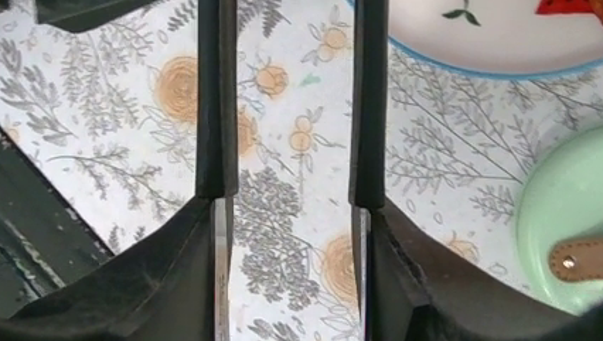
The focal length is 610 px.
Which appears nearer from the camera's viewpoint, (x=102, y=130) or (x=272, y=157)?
(x=272, y=157)

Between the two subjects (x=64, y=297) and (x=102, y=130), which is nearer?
(x=64, y=297)

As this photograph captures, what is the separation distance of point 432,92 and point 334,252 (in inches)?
4.10

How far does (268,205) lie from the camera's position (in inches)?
14.15

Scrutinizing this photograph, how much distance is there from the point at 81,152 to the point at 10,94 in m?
0.071

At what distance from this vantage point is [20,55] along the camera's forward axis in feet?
1.341

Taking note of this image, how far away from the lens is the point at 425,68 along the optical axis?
322 mm

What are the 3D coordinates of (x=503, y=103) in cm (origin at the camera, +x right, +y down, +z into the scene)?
(10.3, -3.4, 31.1)

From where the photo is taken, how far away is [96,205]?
399 millimetres

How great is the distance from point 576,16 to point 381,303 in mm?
243

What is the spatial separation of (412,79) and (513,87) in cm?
5.1

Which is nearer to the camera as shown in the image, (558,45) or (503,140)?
(558,45)

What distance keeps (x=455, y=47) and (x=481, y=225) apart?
9.3 cm

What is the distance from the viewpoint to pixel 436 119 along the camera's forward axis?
323 mm

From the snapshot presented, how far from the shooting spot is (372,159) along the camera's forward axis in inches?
4.57

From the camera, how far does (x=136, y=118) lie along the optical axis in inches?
15.08

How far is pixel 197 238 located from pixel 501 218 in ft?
0.810

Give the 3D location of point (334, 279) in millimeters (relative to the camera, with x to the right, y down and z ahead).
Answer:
(19, 61, 351)

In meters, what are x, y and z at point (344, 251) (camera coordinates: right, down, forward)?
(0.024, 0.044, 0.347)

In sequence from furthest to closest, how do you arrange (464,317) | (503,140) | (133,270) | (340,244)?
(340,244)
(503,140)
(133,270)
(464,317)

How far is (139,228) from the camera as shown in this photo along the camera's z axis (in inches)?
15.35

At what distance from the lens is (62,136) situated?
0.403 m

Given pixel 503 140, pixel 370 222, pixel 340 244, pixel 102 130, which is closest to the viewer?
pixel 370 222
